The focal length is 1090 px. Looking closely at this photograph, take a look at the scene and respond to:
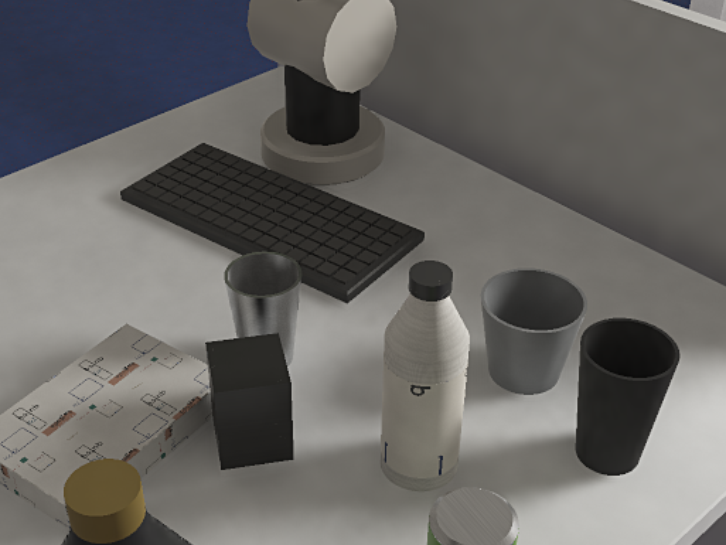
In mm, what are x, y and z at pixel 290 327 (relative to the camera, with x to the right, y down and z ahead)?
(-61, 47, 916)

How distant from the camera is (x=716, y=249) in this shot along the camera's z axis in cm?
107.5

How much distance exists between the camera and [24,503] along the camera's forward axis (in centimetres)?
81.5

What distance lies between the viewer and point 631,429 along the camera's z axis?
812 millimetres

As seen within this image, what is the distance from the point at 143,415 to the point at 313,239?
11.53 inches

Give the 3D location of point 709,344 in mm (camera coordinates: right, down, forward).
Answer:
(309, 65, 978)

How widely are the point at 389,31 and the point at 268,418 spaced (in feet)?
1.617

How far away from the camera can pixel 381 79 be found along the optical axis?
4.380 ft

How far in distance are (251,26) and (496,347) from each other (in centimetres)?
46.3

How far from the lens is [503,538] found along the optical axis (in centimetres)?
62.6

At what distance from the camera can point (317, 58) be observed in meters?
1.092

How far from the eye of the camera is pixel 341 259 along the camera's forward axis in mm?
1046

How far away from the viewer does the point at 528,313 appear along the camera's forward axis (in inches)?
37.42

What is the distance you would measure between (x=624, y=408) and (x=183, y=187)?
1.813 ft

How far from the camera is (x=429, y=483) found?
827mm

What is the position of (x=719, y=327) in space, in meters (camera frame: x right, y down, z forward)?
(0.324, 0.050, 0.998)
